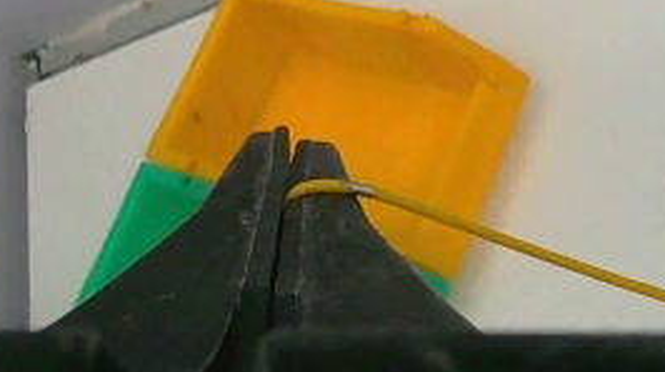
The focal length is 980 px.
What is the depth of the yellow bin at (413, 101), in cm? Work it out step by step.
Physical size ≈ 18.6 cm
Edge pixels: (187, 71), (508, 135)
Size in the image = √((508 - 187)² + (135 - 71)²) = 327 px
Depth = focal length × physical size / size in the image = 980 × 18.6 / 327 = 55.7 cm
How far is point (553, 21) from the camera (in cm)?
57.8
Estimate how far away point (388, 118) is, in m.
0.59
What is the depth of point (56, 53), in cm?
76.2
